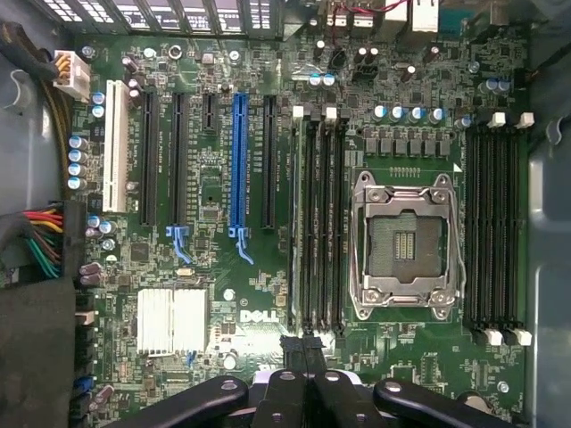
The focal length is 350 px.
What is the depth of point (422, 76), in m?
0.250
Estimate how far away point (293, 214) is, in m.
0.244
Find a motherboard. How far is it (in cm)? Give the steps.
Position in the image: (304, 185)
Endpoints: (90, 228), (525, 222)
Size in the image = √((525 - 90)² + (228 - 222)²) = 435 px
Actual size ≈ 30.3 cm
Depth = focal length × actual size / size in the image = 350 × 30.3 / 435 = 24.4 cm
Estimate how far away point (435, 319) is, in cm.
24.8
